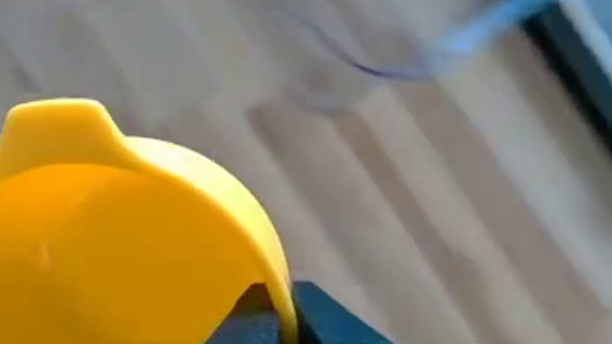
Tell me by how much the point at <516, 141> is farther from the camera than the yellow measuring cup @ <76, 288>.
(A) 0.546 m (B) 1.171 m (C) 0.254 m
C
is the point at <585, 245> closer than 0.2 m to the camera
(A) No (B) Yes
A
I want to know how far the point at <274, 313> is from the camera.
(A) 0.166 m (B) 0.088 m
B
